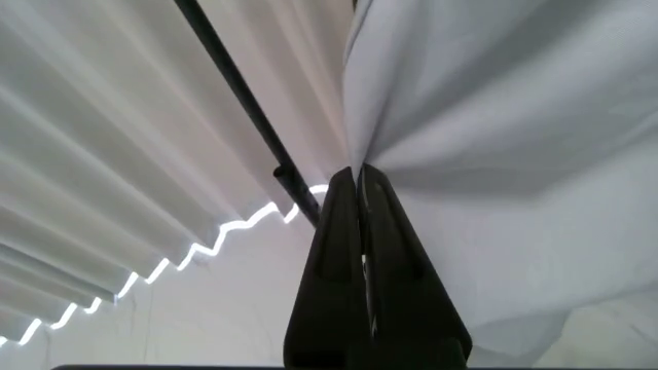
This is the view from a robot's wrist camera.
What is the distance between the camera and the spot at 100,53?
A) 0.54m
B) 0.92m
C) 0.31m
B) 0.92m
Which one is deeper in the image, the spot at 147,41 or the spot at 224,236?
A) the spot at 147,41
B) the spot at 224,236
B) the spot at 224,236
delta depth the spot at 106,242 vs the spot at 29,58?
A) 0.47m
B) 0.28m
A) 0.47m
